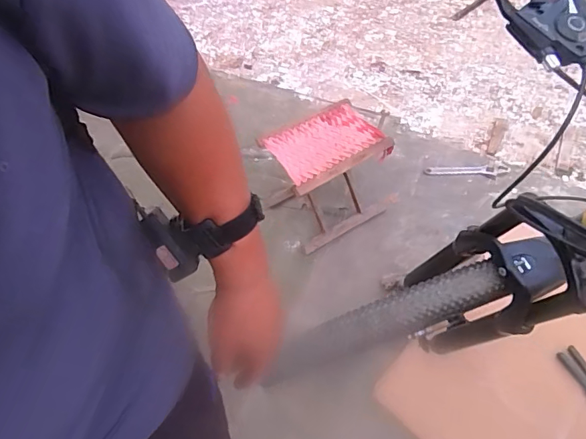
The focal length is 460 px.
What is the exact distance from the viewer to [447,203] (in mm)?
1418

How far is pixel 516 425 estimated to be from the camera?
1.048 metres

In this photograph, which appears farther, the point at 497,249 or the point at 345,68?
the point at 345,68

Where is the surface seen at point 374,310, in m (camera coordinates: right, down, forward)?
(0.114, 0.122, 0.642)

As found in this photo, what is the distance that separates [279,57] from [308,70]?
0.164 meters

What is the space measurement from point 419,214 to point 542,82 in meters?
0.885

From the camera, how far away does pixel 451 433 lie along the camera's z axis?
1.063 metres

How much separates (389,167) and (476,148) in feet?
1.068

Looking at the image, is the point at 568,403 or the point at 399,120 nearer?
the point at 568,403

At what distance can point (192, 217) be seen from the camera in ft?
1.373

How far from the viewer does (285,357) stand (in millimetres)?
866

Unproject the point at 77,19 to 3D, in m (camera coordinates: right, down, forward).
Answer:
(-0.091, -0.085, 0.193)

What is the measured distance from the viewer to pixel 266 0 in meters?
2.321

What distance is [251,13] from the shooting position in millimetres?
2236

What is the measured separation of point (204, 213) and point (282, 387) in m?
0.832

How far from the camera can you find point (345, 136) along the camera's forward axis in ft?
4.097

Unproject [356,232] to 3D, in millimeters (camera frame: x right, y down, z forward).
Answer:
(193, 32, 1364)

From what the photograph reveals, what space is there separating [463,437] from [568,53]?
0.951m

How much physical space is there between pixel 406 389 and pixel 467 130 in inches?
38.24

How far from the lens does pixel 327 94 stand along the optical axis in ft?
6.006

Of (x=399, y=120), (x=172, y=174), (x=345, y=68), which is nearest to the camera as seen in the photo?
(x=172, y=174)

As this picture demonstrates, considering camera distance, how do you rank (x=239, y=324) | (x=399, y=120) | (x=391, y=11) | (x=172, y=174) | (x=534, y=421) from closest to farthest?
(x=172, y=174), (x=239, y=324), (x=534, y=421), (x=399, y=120), (x=391, y=11)

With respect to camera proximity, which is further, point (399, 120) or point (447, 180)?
point (399, 120)
